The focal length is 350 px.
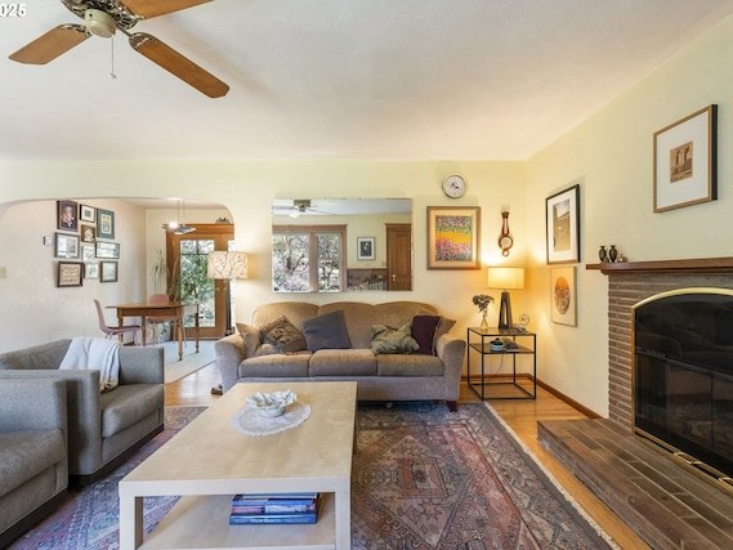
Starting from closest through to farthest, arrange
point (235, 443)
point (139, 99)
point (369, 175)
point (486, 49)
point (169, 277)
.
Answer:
point (235, 443), point (486, 49), point (139, 99), point (369, 175), point (169, 277)

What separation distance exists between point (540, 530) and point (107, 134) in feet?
14.3

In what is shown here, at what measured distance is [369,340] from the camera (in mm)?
3677

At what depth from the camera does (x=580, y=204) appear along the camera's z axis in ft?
9.81

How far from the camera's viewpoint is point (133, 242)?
6.55 metres

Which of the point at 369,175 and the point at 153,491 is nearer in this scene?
the point at 153,491

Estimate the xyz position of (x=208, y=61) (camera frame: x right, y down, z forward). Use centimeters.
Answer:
(-95, -129, 219)

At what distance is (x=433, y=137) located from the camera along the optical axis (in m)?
3.28

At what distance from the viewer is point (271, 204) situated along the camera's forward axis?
13.3ft

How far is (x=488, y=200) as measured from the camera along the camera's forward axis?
13.0ft

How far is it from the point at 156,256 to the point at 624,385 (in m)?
7.39

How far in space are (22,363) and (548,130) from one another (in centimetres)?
431

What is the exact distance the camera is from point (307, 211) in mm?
4024

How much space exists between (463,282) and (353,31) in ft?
9.13

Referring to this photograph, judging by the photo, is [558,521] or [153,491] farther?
[558,521]

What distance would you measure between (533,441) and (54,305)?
613 centimetres

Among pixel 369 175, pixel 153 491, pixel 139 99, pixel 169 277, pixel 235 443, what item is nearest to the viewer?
pixel 153 491

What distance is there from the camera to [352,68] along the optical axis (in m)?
2.20

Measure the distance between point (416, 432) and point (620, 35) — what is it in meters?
2.81

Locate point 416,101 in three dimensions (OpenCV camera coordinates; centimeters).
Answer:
(38, -129, 261)

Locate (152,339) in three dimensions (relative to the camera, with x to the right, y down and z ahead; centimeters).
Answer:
(-362, 110, 618)

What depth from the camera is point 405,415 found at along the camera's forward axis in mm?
3026

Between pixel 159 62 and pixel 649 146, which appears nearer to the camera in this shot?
pixel 159 62
